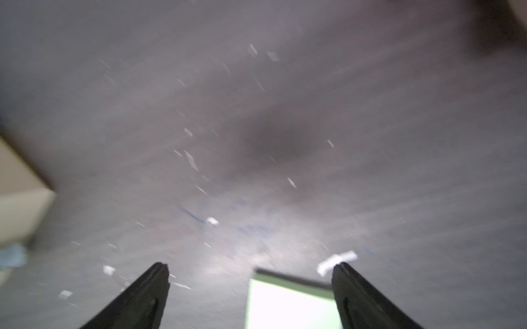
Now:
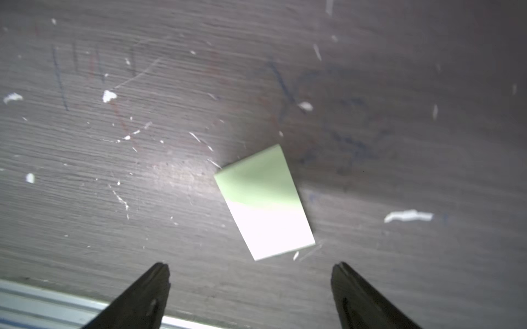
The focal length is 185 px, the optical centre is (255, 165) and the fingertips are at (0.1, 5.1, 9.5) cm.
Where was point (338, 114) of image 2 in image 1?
[234, 216]
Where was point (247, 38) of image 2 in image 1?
[160, 201]
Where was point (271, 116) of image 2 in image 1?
[197, 238]
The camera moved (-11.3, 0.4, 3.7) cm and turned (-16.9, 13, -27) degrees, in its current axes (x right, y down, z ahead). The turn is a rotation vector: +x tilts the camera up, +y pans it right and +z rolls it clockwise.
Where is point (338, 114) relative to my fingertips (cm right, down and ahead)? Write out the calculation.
Match in image 1: (234, 216)
Lens distortion: small
Corrected for the turn = (234, 216) rotated by (16.9, -13, 27) degrees = (183, 138)
Disparity in x = 183 - 338 = -155 px
Pixels from centre = 183 - 255 = -72 px
Depth = (focal length * move right - pixels from centre * move ahead) / disparity = (185 * (-11.3) - (-72) * 3.7) / (-155) = (-2090.5 - (-266.4)) / (-155) = -1824.1 / (-155) = 11.8 cm
Right of the camera ~ 5.3 cm
Down from the camera ~ -3.0 cm
Offset = (right, down, depth) - fingertips = (5.3, -3.0, 11.8) - (0.1, 5.1, 9.5) = (5.2, -8.1, 2.3) cm
If I closed now, would that point be between the fingertips? no
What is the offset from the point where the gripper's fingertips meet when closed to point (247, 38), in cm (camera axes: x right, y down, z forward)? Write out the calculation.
Match in image 1: (160, 201)
Lens distortion: small
Corrected for the turn = (160, 201) rotated by (16.9, -13, 27) degrees = (103, 82)
Disparity in x = 103 - 247 = -144 px
Pixels from centre = 103 - 255 = -152 px
Depth = (focal length * move right - pixels from centre * move ahead) / disparity = (185 * (-11.3) - (-152) * 3.7) / (-144) = (-2090.5 - (-562.4)) / (-144) = -1528.1 / (-144) = 10.6 cm
Right of the camera ~ -0.4 cm
Down from the camera ~ -6.8 cm
Offset = (right, down, depth) - fingertips = (-0.4, -6.8, 10.6) - (0.1, 5.1, 9.5) = (-0.5, -11.9, 1.1) cm
If I closed now, would that point be between the fingertips? no
